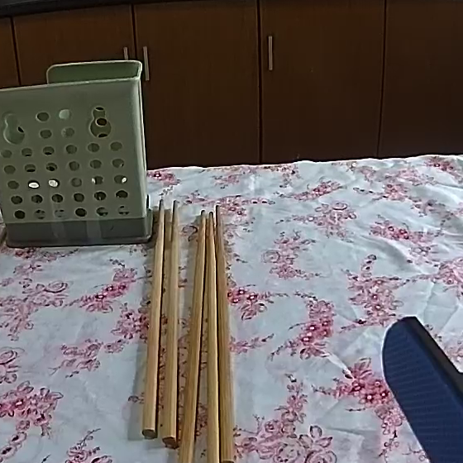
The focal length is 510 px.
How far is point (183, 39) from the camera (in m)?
1.435
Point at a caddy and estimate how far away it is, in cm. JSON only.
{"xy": [65, 164], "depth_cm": 38.2}
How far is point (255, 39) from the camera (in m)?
1.437
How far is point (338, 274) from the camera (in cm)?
35.8
